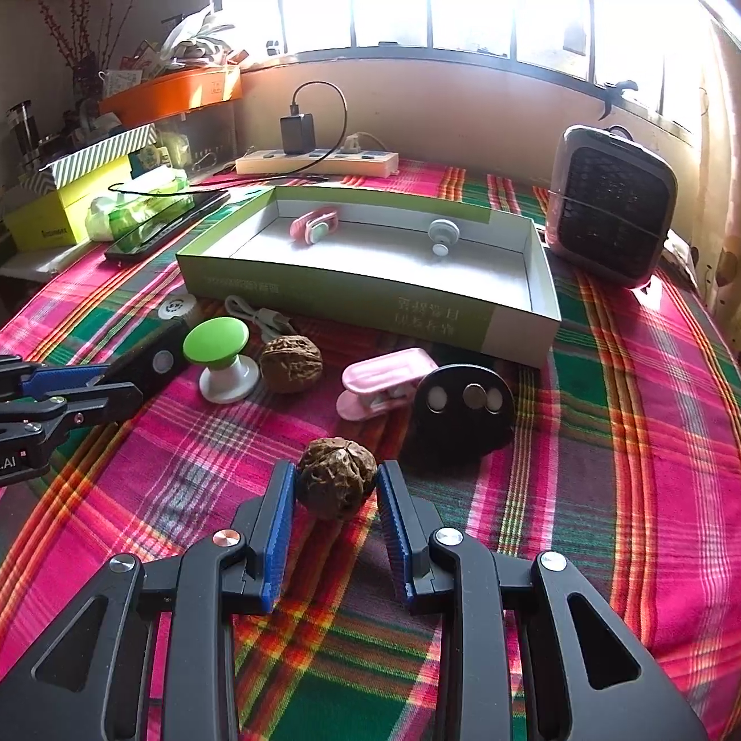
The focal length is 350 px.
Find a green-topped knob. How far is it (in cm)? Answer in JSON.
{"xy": [216, 342], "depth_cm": 16.0}
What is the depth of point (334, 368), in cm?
18.6
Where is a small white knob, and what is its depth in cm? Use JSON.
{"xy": [444, 234], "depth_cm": 25.3}
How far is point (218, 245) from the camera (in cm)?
25.3
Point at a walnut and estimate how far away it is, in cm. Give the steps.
Location: (336, 482)
Opposite edges: (313, 513), (355, 442)
Size in the image = sqrt((355 - 313)**2 + (513 - 442)**2) = 82 px
Actual size ~ 2.8 cm
Depth = focal length * actual size / size in the image = 350 * 2.8 / 82 = 12.0 cm
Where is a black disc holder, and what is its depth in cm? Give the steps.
Location: (464, 402)
Opposite edges: (463, 363), (463, 464)
Size in the image = 464 - 363 = 101 px
Actual size ~ 4.5 cm
Depth = focal length * actual size / size in the image = 350 * 4.5 / 101 = 15.6 cm
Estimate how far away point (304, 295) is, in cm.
20.3
